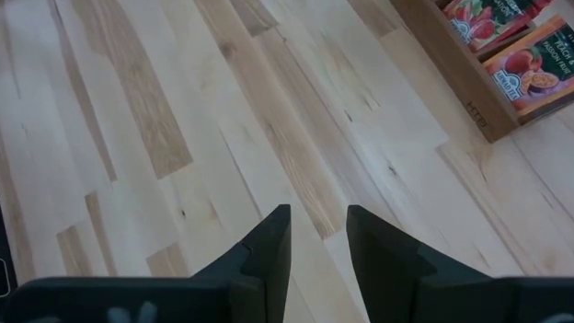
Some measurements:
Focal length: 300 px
What's the front-to-back distance from the spot at pixel (x=361, y=304) to the spot at pixel (x=301, y=76), relative to the camera?
7.5 cm
What's the front-to-back distance from the spot at pixel (x=463, y=95) to the spot at pixel (x=201, y=25), relative to the camera?
7.7 cm
What's the front-to-back distance from the spot at pixel (x=533, y=156) to the spot at pixel (x=36, y=113), relative to the camera?
8.2 cm
Measure the straight-line distance from the spot at pixel (x=201, y=25) to the spot at pixel (x=463, y=95).
33.3 cm
How much is the distance from the spot at pixel (x=36, y=113) to the spot at pixel (x=441, y=244)?
50.8 cm
Guess how far the spot at pixel (x=441, y=244) is from the lens.
29.3 cm
